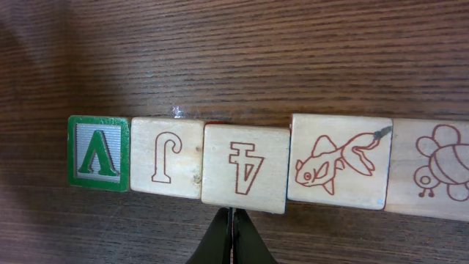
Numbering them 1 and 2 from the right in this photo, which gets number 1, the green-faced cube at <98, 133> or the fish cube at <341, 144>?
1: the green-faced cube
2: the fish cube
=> 2
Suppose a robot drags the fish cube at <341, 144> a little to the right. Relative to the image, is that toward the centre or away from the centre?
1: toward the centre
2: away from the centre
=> 2
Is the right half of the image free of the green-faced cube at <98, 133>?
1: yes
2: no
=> 1
